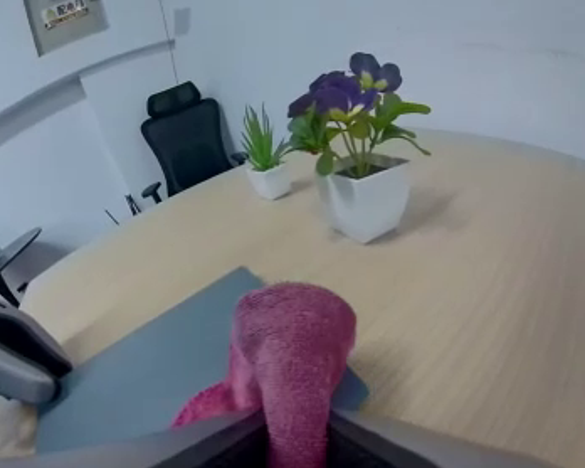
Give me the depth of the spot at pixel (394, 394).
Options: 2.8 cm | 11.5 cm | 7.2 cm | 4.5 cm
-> 11.5 cm
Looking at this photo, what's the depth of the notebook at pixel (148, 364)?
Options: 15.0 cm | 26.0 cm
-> 15.0 cm
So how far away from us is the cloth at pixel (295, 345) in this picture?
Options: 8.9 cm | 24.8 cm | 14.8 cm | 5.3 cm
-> 8.9 cm
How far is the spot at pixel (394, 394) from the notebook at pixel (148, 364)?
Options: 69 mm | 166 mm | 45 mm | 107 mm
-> 166 mm
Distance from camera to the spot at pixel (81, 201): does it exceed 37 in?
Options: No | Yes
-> Yes
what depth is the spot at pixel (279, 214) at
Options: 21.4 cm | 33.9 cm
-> 33.9 cm
